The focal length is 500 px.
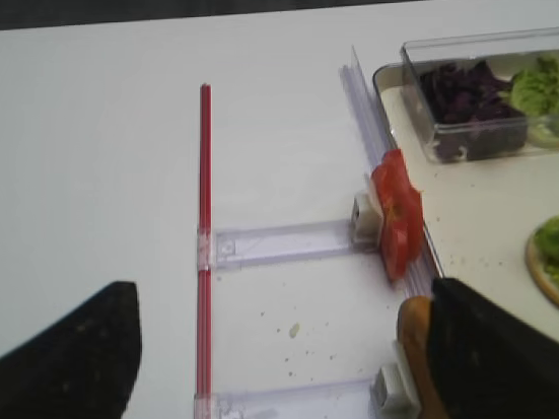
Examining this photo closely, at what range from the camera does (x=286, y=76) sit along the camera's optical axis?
57.8 centimetres

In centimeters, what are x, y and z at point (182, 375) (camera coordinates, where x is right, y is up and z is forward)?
(-7.0, -11.9, 36.1)

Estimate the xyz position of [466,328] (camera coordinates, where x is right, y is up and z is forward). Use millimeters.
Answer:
(37, -23, 98)

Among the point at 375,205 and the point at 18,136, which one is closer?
the point at 375,205

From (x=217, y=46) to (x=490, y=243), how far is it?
40.1cm

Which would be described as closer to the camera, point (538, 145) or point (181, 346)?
point (181, 346)

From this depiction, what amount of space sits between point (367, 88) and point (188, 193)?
0.238 metres

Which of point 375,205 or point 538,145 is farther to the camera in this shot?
point 538,145

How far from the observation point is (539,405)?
0.073 metres

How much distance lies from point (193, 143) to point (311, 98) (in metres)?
0.142

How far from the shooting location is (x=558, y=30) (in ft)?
1.785

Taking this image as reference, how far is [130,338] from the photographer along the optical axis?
4.42 inches

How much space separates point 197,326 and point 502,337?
0.321m

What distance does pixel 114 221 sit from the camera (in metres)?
0.451

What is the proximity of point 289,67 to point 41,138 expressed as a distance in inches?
11.26

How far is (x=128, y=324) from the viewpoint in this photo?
111mm

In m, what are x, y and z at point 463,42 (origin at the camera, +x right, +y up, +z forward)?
(0.198, 0.180, 0.535)

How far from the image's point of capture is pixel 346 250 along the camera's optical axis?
1.389 feet

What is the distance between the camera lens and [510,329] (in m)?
0.091

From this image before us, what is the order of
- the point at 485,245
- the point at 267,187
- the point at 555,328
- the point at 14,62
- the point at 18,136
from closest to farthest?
the point at 555,328 < the point at 485,245 < the point at 267,187 < the point at 18,136 < the point at 14,62

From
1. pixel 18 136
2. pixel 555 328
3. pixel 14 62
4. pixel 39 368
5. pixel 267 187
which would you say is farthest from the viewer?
pixel 14 62

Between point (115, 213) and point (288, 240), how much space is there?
162 mm

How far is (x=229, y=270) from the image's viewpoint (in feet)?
1.361
